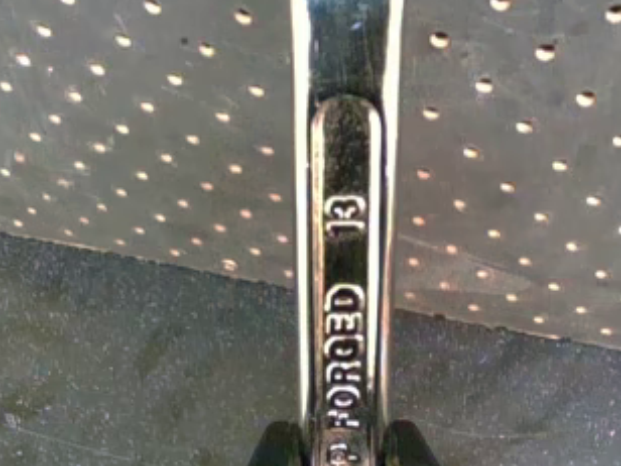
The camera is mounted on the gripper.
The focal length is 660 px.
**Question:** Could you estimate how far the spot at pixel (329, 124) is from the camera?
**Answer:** 3 inches

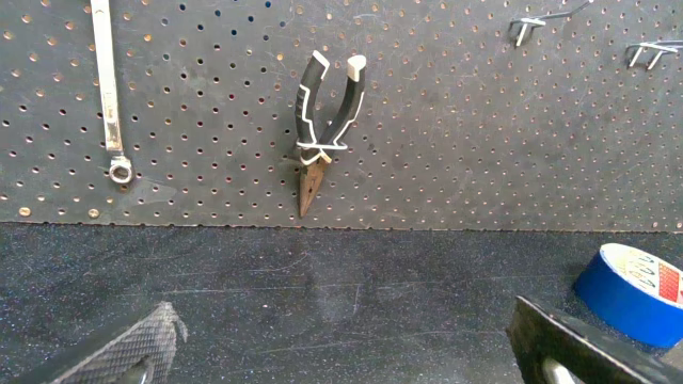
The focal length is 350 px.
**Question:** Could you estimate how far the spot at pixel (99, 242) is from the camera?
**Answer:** 12 inches

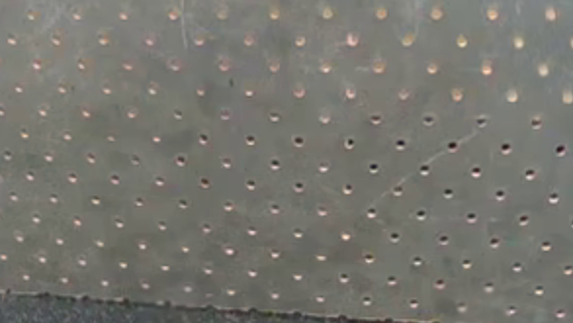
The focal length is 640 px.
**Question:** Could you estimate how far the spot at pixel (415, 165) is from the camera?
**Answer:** 13 inches

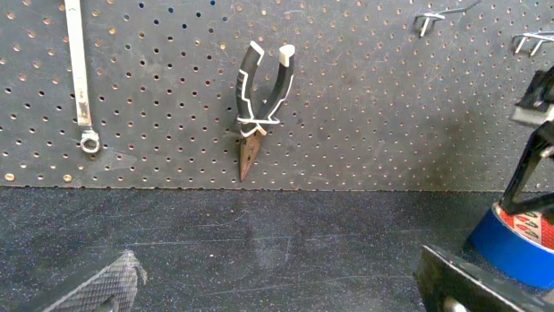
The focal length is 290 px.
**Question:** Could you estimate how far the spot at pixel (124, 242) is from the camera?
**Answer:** 11 inches

